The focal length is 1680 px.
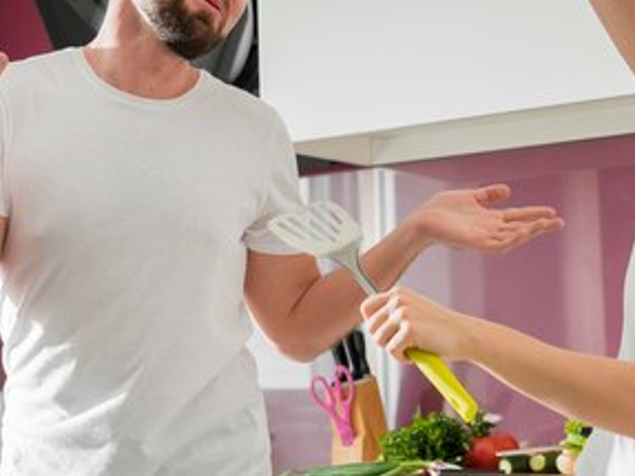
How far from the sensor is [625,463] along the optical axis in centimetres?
166

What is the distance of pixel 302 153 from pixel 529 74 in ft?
1.91

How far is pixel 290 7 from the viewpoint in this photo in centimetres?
326

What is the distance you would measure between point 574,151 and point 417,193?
0.37m

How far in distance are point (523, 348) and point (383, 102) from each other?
162 centimetres

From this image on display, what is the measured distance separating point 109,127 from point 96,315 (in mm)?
231

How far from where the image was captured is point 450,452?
306cm

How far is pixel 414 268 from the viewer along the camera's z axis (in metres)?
3.48

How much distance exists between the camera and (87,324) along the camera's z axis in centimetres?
195

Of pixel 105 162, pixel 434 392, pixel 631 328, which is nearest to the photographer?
pixel 631 328

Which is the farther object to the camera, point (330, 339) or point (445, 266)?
point (445, 266)

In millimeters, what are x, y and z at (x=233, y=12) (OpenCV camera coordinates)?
(-107, -287, 2138)

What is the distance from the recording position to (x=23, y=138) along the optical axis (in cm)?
199

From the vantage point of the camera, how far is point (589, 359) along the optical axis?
155cm

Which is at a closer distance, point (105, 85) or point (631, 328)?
point (631, 328)

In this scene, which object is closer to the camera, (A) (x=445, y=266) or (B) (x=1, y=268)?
(B) (x=1, y=268)

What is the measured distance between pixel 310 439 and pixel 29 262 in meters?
1.69

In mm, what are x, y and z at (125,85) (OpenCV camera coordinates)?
(-238, -189, 2095)

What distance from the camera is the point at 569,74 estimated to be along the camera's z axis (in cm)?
291

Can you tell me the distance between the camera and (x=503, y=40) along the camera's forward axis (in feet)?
9.79

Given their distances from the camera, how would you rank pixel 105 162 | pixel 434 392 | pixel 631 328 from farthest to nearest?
1. pixel 434 392
2. pixel 105 162
3. pixel 631 328

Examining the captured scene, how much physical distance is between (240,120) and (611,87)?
3.16ft

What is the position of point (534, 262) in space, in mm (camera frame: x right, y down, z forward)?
(428, 49, 3307)
